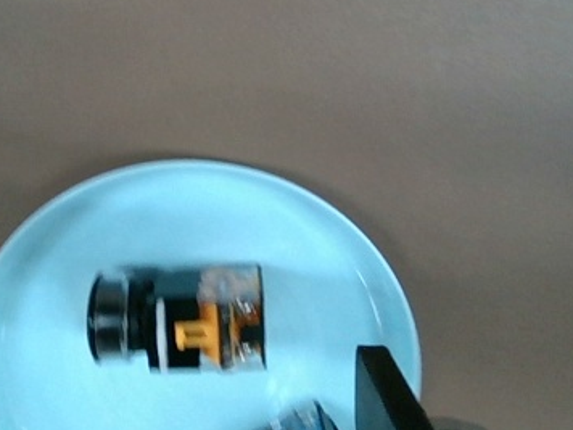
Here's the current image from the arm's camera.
> Q: how far are the fingertips from the orange switch seen at (179, 319)?
6.4 cm
